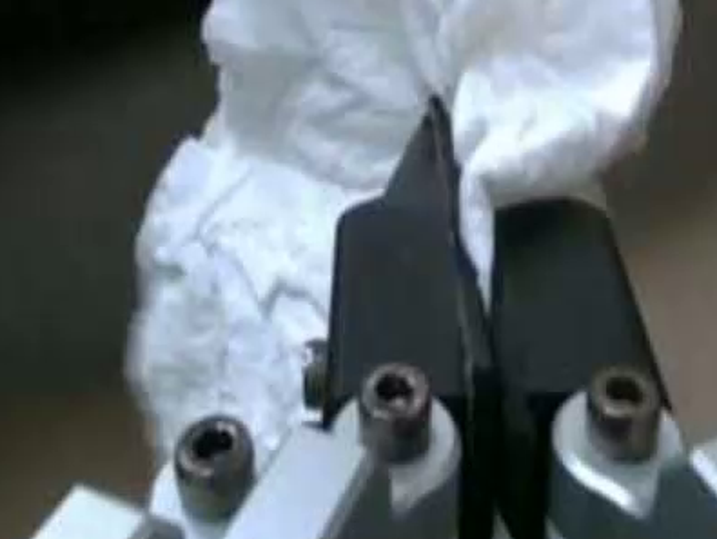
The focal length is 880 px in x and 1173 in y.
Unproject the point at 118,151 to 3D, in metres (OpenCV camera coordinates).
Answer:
(-0.130, -0.048, 0.482)

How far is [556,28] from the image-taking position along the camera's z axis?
130 mm

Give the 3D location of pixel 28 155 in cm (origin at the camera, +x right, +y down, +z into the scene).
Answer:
(-17.2, -4.5, 46.7)

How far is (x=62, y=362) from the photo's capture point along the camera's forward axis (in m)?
0.522

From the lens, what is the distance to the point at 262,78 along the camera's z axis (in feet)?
0.528

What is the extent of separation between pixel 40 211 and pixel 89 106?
52mm

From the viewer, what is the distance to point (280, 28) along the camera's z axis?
160 millimetres

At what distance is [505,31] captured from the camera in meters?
0.134

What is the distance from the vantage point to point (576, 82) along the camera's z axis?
0.128m

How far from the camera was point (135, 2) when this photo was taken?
0.457m

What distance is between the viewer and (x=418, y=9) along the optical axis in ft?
0.491

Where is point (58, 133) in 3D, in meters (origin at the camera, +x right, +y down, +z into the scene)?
(-0.157, -0.054, 0.468)

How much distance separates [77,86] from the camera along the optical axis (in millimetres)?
461
